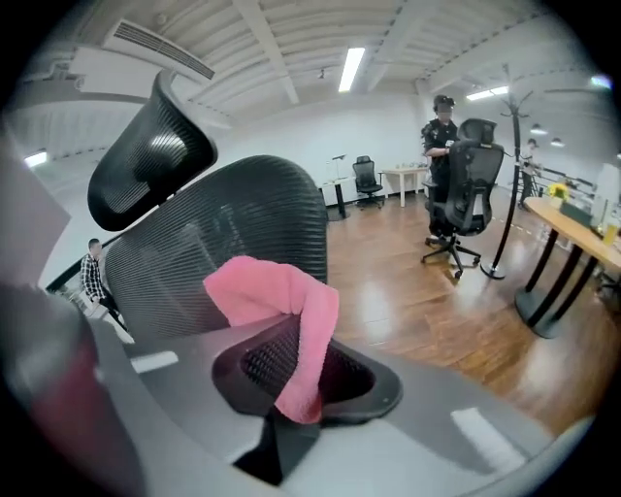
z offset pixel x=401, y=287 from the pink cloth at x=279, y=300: 1.02 m
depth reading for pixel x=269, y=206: 0.11 m
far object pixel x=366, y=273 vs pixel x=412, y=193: pixel x=412, y=193
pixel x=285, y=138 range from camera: 2.92 m
